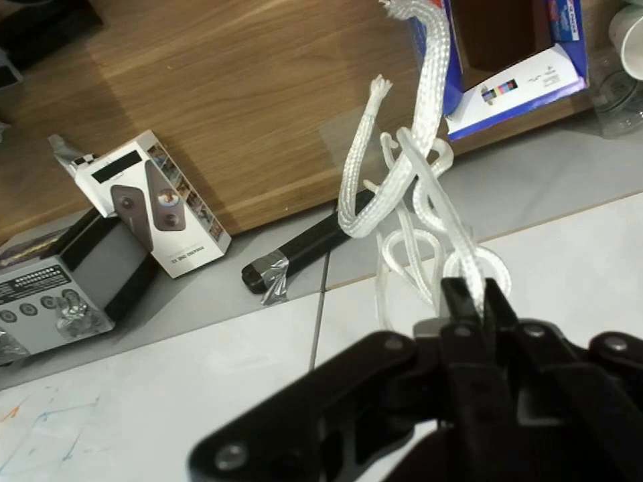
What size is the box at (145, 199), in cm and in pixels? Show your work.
True size ≈ 23.2 cm
Opposite edges: (110, 153), (196, 267)
Size in pixels = √((196 − 110)² + (267 − 153)²) = 143 px
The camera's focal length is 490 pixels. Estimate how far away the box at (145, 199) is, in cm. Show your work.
Distance = focal length × true size ÷ size in pixels = 490 × 23.2 ÷ 143 = 79.5 cm
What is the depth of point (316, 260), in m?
0.77
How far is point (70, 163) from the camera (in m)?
0.81
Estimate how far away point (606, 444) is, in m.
0.08
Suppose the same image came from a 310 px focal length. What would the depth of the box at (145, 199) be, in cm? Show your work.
Distance = focal length × true size ÷ size in pixels = 310 × 23.2 ÷ 143 = 50.3 cm
